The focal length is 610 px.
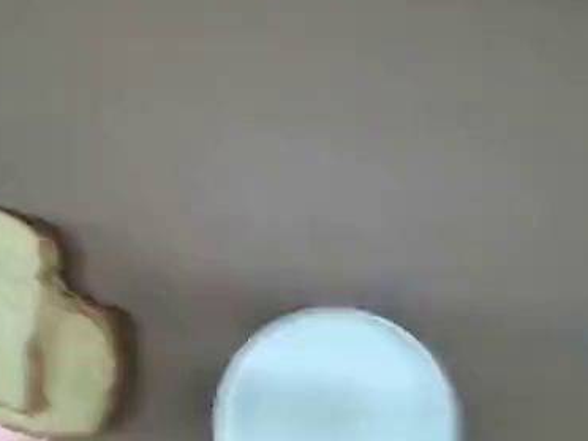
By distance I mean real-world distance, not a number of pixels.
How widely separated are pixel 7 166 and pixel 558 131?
17.26 inches

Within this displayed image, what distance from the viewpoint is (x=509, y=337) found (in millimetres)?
479

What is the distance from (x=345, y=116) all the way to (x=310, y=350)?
0.186m

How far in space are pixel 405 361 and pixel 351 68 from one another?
0.232 meters

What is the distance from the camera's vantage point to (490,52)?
486 mm

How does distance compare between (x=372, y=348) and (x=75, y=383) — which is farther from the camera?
(x=372, y=348)

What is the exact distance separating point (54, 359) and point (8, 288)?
0.062 m

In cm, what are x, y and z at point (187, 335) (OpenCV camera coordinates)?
(-8.6, 9.4, 48.6)

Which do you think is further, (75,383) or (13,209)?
(13,209)

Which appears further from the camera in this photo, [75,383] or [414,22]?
[414,22]

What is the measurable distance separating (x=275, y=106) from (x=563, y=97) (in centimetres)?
22.3

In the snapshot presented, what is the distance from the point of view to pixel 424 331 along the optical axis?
0.481 meters

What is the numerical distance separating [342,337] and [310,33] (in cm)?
23.9

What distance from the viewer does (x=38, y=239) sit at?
43.5cm

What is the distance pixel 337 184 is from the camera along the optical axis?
48.7 centimetres

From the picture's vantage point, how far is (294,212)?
487 mm

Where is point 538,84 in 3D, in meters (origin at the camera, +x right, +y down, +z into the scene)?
(0.189, -0.104, 0.484)

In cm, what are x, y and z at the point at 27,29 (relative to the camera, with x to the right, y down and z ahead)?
(-21.3, -15.2, 49.8)

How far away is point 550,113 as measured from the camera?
0.483 m

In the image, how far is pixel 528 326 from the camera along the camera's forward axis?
0.479 metres

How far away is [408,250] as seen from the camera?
0.483 m
